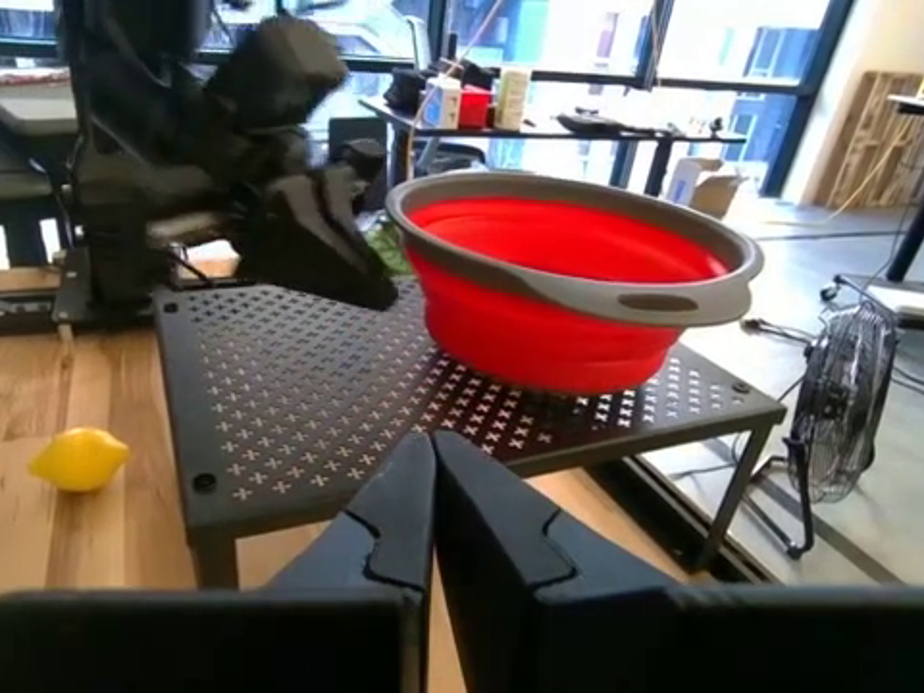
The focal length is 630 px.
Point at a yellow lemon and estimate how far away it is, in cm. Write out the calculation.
Position in the image: (83, 455)
Edge pixels: (58, 487), (102, 429)
Size in pixels = sqrt((102 - 58)**2 + (487 - 429)**2) = 73 px
True size ~ 4.7 cm
Distance from the camera = focal length * true size / size in pixels = 630 * 4.7 / 73 = 40.6 cm
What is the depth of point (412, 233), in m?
0.308
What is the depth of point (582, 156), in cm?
389.0
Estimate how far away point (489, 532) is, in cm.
6.9
